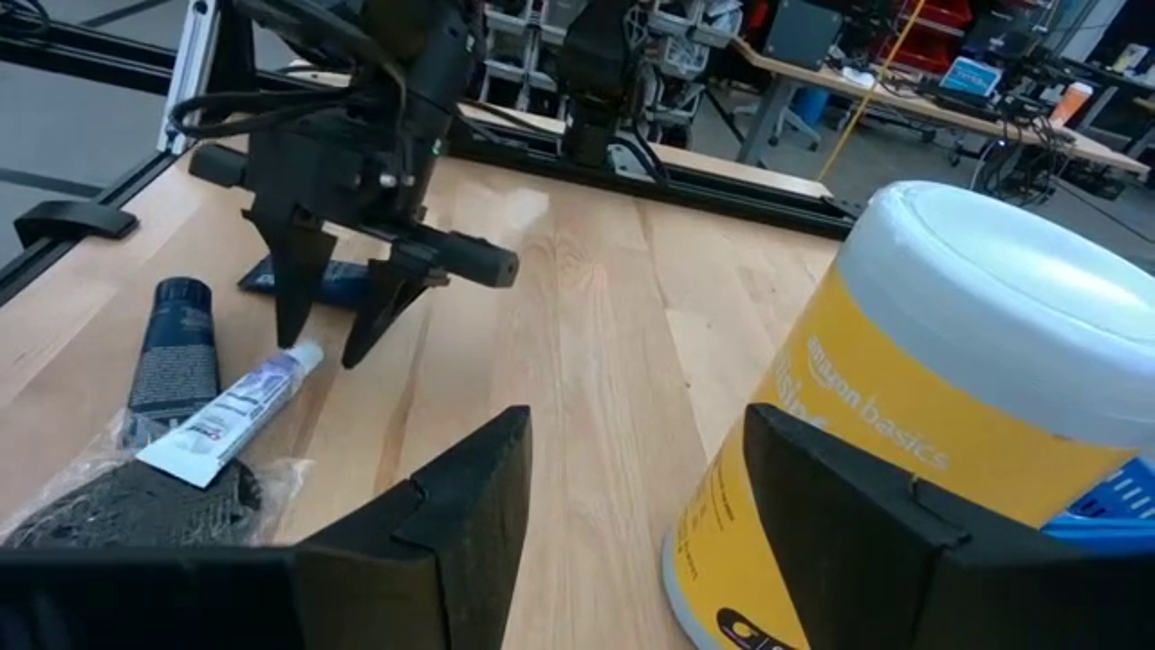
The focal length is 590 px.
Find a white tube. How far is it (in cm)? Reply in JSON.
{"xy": [194, 450], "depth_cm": 27.6}
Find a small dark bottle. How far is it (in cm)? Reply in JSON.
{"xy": [177, 372], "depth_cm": 30.4}
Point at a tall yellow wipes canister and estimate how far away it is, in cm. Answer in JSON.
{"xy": [964, 358], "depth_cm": 16.0}
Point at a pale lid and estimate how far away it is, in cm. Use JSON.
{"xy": [1004, 298], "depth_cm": 15.4}
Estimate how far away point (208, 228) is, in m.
0.43
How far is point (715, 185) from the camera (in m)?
0.71
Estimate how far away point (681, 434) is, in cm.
38.8
